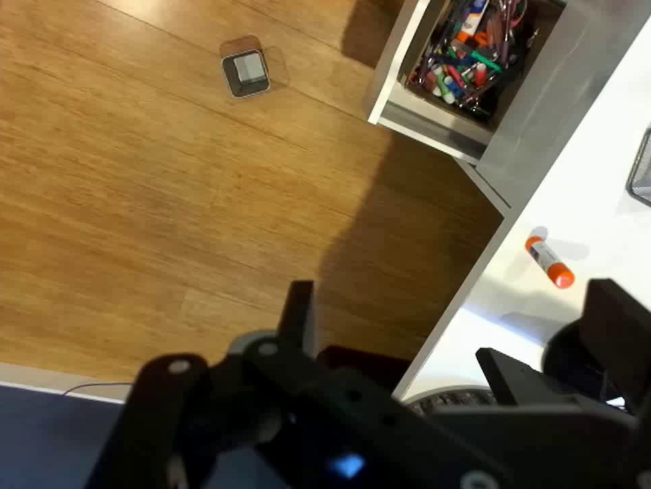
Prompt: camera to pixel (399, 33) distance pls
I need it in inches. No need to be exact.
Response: 35 inches

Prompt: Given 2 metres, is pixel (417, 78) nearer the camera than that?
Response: Yes

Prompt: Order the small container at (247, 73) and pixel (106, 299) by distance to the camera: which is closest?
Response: The small container at (247, 73)

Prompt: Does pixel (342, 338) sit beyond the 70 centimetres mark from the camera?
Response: Yes

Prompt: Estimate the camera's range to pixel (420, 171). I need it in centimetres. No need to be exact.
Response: 144 centimetres

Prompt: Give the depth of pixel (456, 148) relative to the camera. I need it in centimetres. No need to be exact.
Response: 94 centimetres

